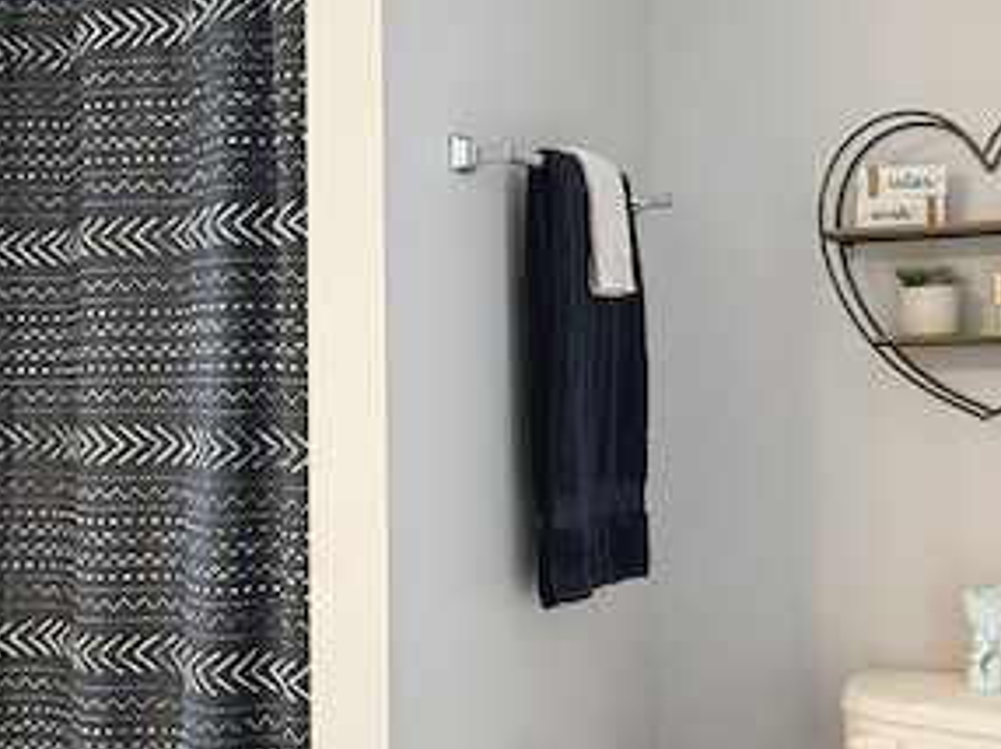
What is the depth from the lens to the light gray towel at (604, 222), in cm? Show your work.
Edges: (591, 150), (621, 298)
Actual size parallel to the image plane ~ 23.0 cm
Size in pixels = sqrt((621 - 591)**2 + (298 - 150)**2) = 151 px
Focal length ~ 1200 px
Distance from the camera = focal length * actual size / size in pixels = 1200 * 23.0 / 151 = 182.8 cm
